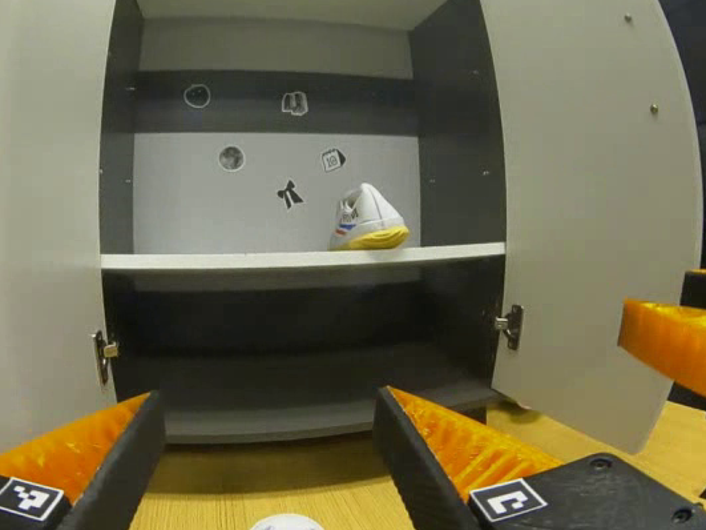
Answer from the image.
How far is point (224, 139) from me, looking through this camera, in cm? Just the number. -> 62.2
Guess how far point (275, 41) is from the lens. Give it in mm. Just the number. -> 611
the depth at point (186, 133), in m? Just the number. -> 0.603
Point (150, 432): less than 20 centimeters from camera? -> Yes
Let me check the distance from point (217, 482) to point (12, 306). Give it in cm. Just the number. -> 38.3
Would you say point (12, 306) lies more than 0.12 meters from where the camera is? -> Yes
